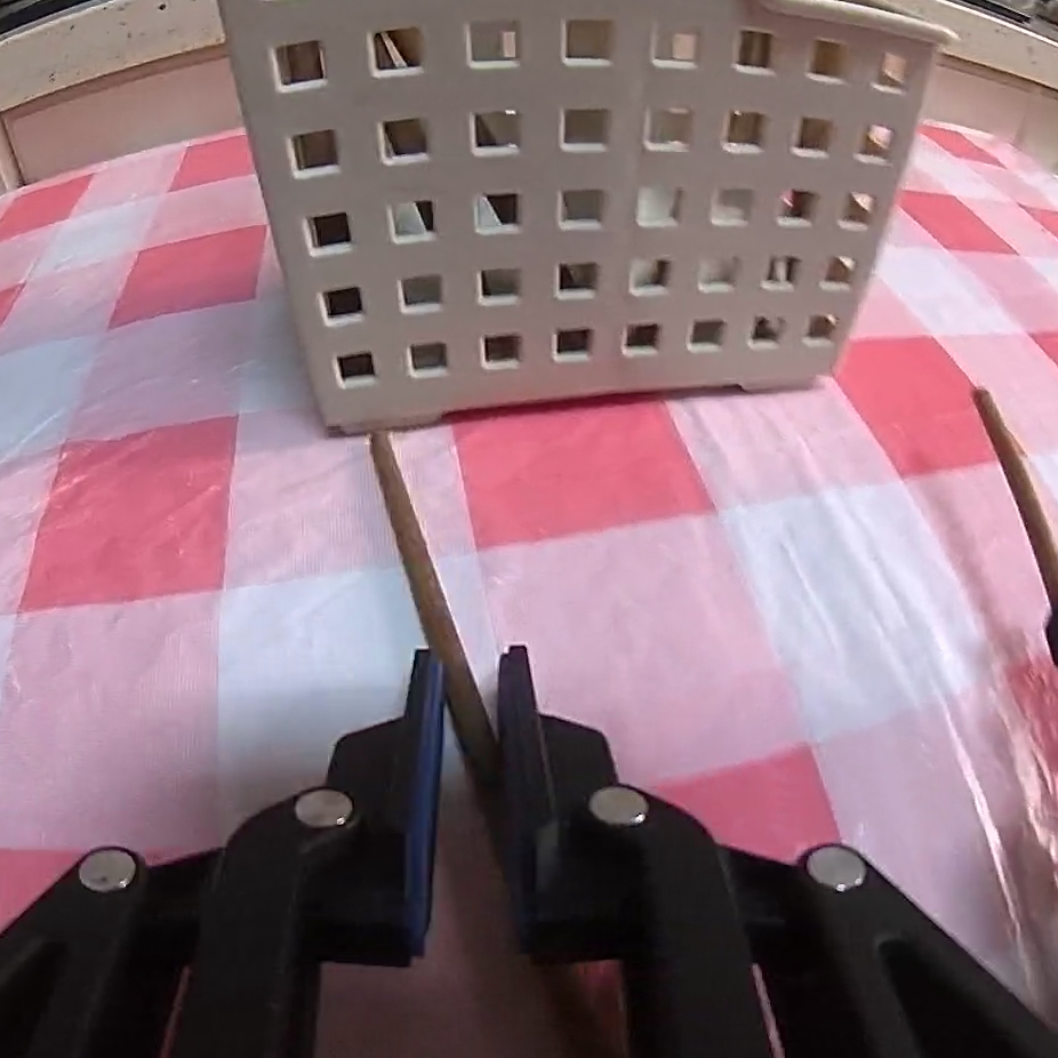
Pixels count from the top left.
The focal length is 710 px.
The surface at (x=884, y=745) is 0.0 inches above the table.
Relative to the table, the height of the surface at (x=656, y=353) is 0.7 inches.
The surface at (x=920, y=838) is 0.0 inches above the table.
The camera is 4.9 inches above the table.
